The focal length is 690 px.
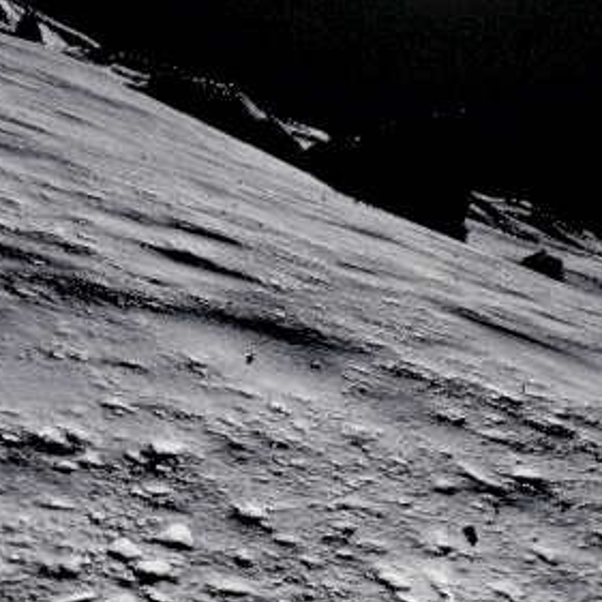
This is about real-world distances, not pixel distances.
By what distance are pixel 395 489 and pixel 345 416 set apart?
529mm

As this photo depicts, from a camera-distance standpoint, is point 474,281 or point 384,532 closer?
point 384,532

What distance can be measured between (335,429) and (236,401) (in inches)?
13.7

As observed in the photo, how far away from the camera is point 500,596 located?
1.56 meters

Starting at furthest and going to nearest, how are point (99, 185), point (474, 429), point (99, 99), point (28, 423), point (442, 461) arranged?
point (99, 99)
point (99, 185)
point (474, 429)
point (442, 461)
point (28, 423)

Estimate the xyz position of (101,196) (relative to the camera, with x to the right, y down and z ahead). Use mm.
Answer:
(-1420, -722, 5602)

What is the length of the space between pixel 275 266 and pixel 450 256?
546 cm

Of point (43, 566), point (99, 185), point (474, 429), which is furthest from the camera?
point (99, 185)

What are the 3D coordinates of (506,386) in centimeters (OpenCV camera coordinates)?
(113, 47, 360)

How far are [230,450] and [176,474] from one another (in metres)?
0.24

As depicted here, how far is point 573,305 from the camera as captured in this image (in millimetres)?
8741

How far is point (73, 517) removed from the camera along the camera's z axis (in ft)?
4.91

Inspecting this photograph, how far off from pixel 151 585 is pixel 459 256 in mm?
9471

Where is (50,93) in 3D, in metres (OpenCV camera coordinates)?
(-4.83, -3.98, 15.64)

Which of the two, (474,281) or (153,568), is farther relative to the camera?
(474,281)

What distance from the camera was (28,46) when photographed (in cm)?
3847

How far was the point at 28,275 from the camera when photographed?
3.13 m

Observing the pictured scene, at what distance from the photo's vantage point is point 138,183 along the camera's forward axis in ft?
22.7

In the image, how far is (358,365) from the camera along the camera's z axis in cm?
321

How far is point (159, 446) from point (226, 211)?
518 centimetres

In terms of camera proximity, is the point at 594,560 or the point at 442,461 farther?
the point at 442,461

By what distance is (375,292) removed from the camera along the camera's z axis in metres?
5.18

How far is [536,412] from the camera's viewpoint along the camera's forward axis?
10.7ft
